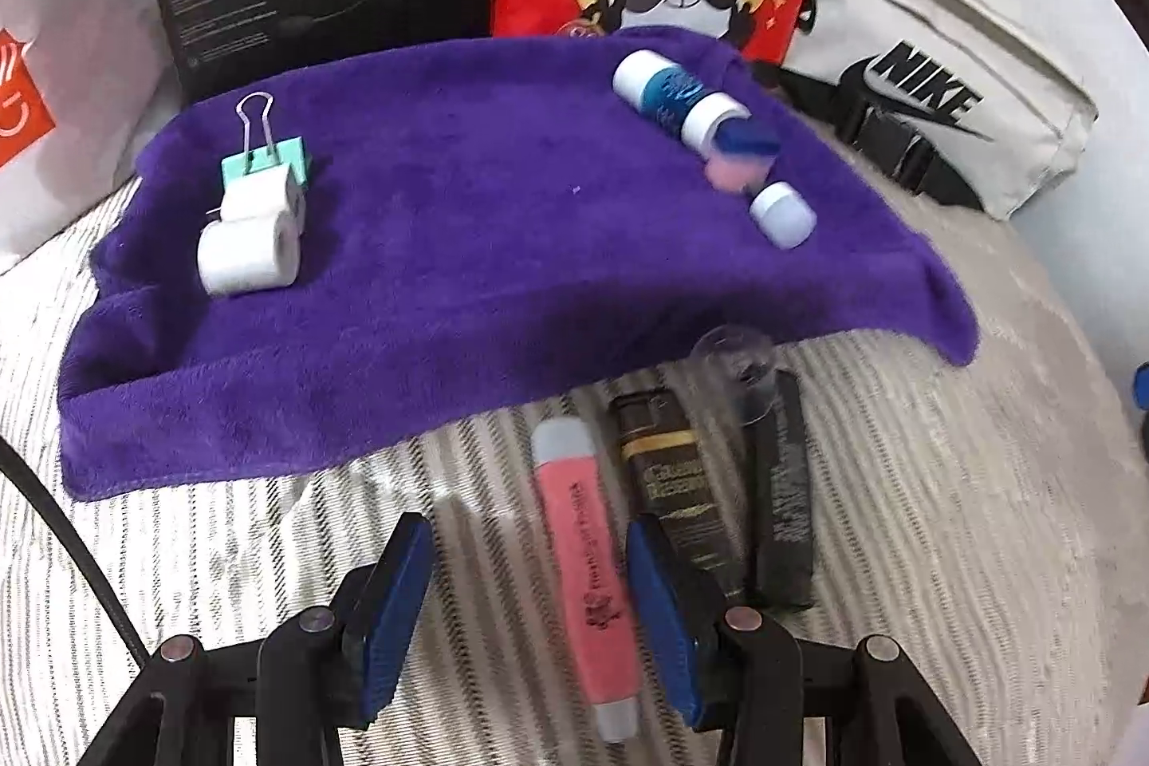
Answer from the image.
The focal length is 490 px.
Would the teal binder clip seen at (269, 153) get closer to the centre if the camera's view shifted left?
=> yes
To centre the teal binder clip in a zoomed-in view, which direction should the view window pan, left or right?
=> left
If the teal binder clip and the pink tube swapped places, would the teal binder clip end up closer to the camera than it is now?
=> yes
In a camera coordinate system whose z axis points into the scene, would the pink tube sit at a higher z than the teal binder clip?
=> no
